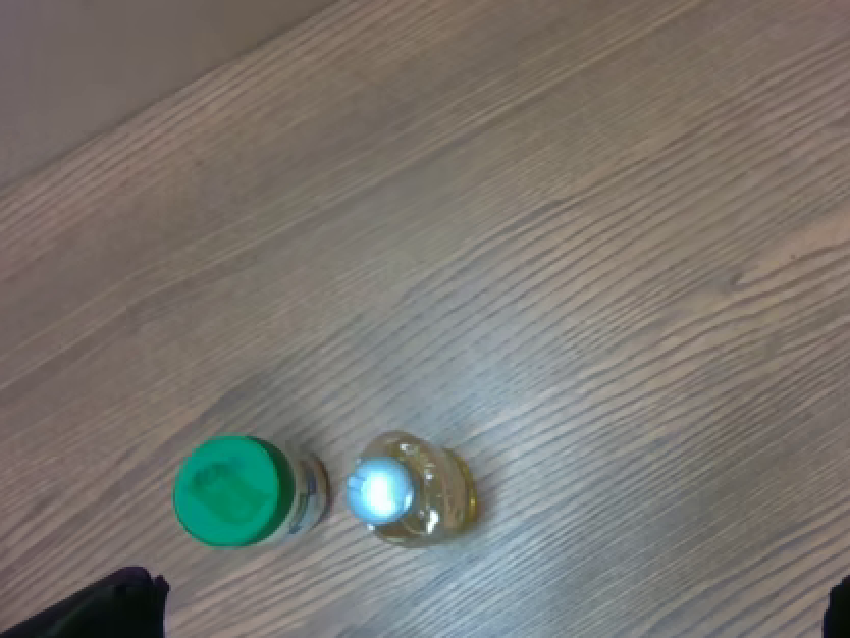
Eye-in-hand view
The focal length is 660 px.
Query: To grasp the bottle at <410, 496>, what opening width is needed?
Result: Close to 2.4 in.
